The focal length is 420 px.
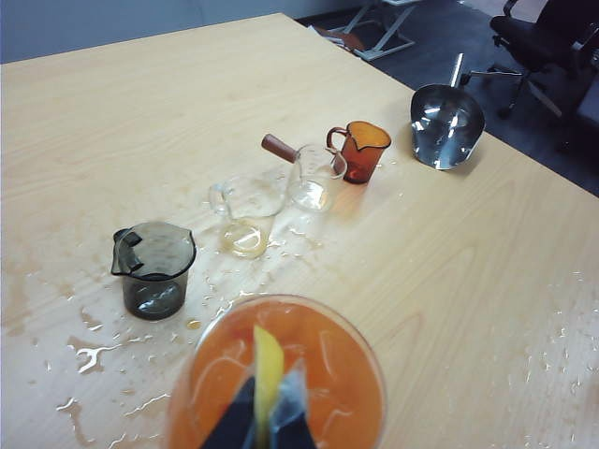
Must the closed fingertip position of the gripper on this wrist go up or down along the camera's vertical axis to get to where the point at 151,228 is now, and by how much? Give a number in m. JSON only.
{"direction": "up", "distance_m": 0.035}

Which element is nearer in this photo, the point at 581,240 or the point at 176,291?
the point at 176,291

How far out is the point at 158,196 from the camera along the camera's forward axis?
45.1 centimetres

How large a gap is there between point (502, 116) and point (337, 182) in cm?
253.1

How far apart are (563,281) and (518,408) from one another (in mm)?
213

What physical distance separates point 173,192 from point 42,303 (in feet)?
0.557

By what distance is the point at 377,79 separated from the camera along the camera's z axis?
2.624 ft

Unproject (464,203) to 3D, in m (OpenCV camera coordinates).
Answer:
(0.218, -0.031, 0.591)

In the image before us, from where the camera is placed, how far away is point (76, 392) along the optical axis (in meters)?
0.301

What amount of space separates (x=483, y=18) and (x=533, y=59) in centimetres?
210.8

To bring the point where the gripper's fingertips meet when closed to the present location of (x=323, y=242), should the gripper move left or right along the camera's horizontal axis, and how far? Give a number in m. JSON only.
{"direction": "right", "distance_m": 0.027}

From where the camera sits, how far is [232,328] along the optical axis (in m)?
0.143

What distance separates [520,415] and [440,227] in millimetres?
231

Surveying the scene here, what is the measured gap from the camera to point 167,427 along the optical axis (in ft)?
0.988

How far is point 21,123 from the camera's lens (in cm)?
47.4

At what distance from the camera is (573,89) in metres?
2.887

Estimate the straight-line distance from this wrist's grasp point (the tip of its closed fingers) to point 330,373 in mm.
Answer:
54

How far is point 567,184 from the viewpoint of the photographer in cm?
70.6

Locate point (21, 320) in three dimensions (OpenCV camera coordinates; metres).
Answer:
(-0.218, 0.072, 0.326)

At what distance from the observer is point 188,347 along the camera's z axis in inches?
13.58

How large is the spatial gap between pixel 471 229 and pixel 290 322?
0.458 m

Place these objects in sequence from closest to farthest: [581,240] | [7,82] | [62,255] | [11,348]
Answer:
[11,348] < [62,255] < [7,82] < [581,240]

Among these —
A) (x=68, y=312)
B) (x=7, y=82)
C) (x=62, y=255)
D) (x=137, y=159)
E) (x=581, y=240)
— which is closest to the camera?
(x=68, y=312)

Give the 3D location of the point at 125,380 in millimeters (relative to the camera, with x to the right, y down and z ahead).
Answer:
(-134, 114, 316)

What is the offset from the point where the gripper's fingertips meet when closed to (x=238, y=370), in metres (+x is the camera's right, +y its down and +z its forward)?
(-0.013, 0.008, 0.040)

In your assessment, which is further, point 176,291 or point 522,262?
point 522,262

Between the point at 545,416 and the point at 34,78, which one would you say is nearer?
the point at 545,416
